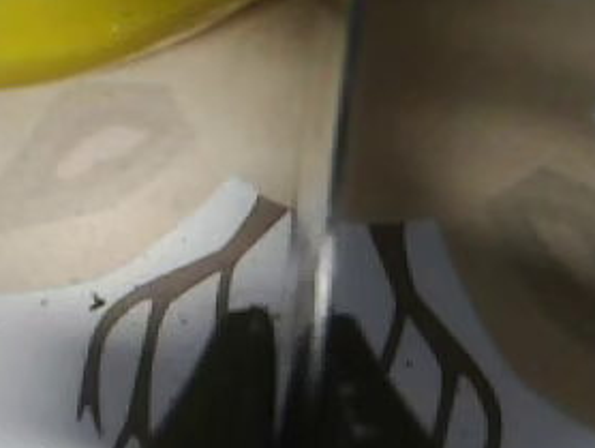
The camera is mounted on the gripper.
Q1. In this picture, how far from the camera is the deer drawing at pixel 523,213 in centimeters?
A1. about 17.0 cm

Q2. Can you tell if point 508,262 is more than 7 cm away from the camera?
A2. yes

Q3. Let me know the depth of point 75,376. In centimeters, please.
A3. about 17.1 cm

